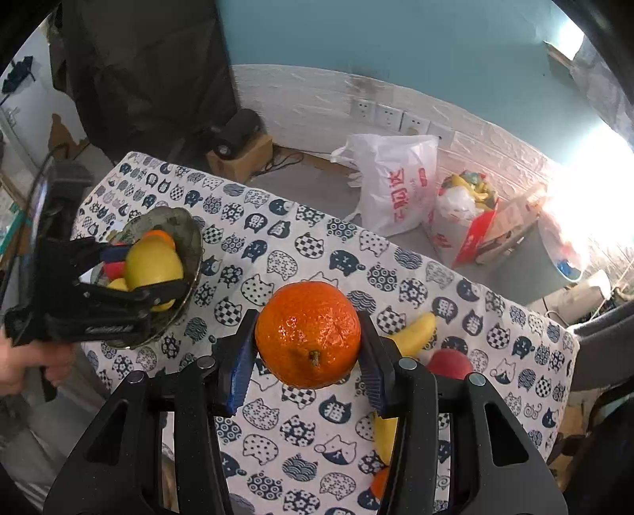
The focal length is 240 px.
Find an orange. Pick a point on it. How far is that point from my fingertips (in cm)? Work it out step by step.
Where the fingertips would meet: at (308, 323), depth: about 12.9 cm
Orange: at (308, 334), depth: about 8.8 cm
Forward = object depth - fingertip depth = 8.8 - 12.9 = -4.1 cm
Right of the fingertips: about 0.0 cm
Down from the fingertips: about -0.8 cm
Distance = sqrt(forward^2 + right^2 + down^2) = sqrt((-4.1)^2 + 0.0^2 + (-0.8)^2) = 4.2 cm
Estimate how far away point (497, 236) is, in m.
0.594
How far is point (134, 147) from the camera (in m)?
0.618
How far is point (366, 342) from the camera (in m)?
0.089
